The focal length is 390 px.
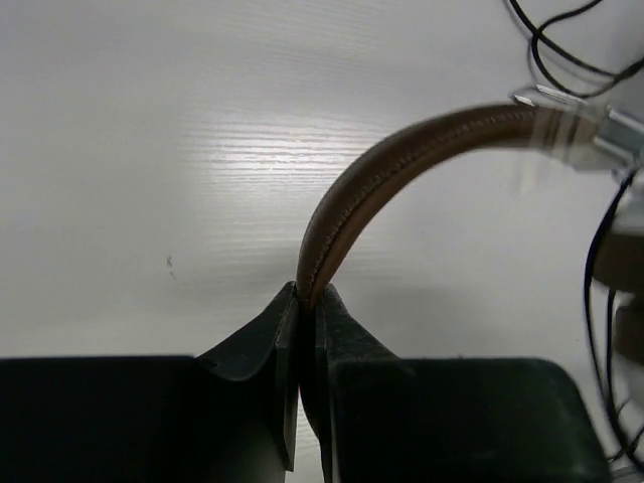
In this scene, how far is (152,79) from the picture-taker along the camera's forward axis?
228 mm

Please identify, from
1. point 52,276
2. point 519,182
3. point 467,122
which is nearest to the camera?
point 467,122

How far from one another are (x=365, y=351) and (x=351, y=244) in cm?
4.3

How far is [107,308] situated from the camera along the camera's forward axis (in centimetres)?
21.4

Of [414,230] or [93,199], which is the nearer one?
[93,199]

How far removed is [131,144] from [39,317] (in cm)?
10.5

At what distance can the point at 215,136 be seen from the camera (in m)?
0.24

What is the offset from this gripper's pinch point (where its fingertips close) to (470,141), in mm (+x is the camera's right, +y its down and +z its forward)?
(48, -47, -35)

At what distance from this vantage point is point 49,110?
8.28 inches

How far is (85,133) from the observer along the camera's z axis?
215 millimetres

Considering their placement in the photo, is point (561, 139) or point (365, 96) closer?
point (561, 139)

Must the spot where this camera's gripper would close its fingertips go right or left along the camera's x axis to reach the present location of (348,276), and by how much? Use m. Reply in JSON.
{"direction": "right", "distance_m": 0.022}

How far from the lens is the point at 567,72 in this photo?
33.9 centimetres

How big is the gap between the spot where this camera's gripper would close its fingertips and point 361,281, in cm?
11.8

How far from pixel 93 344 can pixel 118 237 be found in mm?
59

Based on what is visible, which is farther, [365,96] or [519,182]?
[519,182]

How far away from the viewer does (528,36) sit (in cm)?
32.7

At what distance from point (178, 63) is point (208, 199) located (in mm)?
83

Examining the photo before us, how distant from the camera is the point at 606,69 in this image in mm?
355

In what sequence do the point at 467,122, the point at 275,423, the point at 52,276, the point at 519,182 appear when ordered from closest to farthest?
the point at 275,423
the point at 467,122
the point at 52,276
the point at 519,182

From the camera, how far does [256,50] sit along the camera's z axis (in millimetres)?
250

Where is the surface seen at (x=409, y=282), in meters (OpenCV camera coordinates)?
(0.059, 0.025, 0.275)

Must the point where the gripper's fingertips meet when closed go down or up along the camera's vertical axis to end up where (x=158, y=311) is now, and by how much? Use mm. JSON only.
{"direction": "down", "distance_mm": 20}

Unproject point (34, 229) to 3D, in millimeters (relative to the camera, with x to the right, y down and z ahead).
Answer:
(-153, -9, 205)

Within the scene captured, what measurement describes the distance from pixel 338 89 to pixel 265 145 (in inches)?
2.63

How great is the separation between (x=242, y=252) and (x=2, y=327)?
0.415ft

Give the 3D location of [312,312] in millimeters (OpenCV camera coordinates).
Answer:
(-4, 20, 120)
